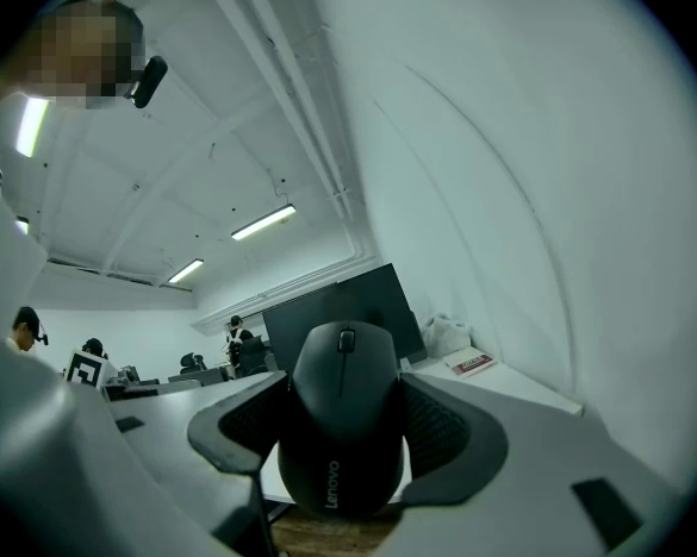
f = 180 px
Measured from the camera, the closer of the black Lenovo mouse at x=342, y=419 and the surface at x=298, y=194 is the black Lenovo mouse at x=342, y=419.
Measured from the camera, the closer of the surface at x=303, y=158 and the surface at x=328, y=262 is the surface at x=303, y=158.
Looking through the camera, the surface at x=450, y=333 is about 2.3 ft away.
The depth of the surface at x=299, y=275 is 11.5 ft.
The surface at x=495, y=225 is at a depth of 1.2 ft.
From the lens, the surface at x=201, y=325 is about 12.4 ft away.
